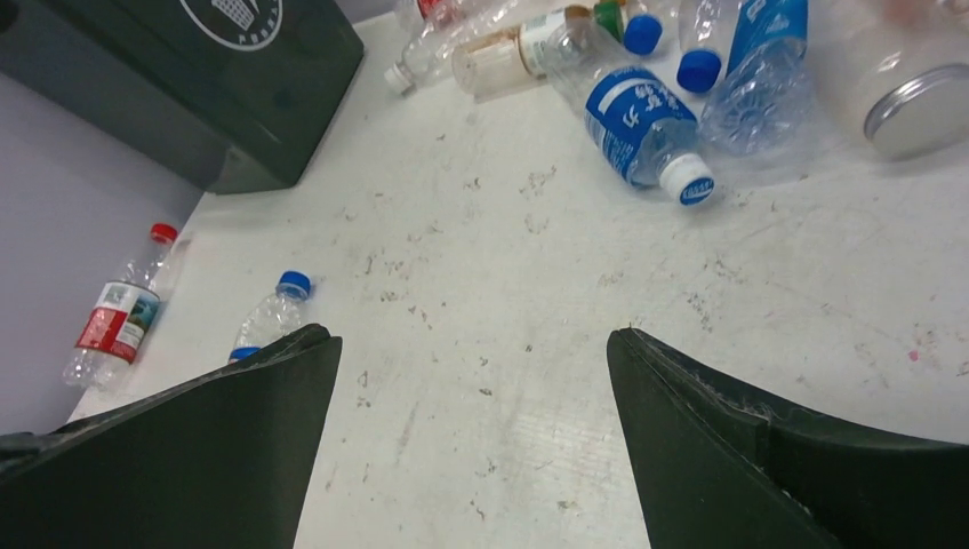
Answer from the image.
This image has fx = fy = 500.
Prompt: Suppose the picture is shown in a mirror. Does the cap seen at column 688, row 183 then appear on the right?
Response: no

Prompt: After turning this image 90 degrees to the right, is the cap seen at column 688, row 183 in the bottom or top half?
Response: bottom

